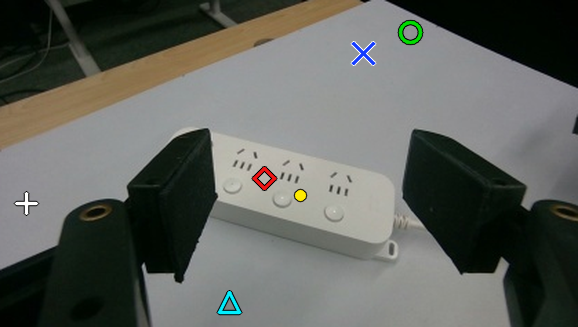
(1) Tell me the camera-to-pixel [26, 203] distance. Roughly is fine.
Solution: 258 mm
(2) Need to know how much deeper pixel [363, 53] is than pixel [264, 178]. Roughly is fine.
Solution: 183 mm
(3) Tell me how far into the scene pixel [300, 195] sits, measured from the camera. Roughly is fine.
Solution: 241 mm
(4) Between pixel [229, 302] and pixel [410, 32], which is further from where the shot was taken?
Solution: Pixel [410, 32]
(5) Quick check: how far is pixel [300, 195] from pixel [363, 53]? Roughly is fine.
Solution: 285 mm
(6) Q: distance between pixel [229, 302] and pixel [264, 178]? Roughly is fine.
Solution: 97 mm
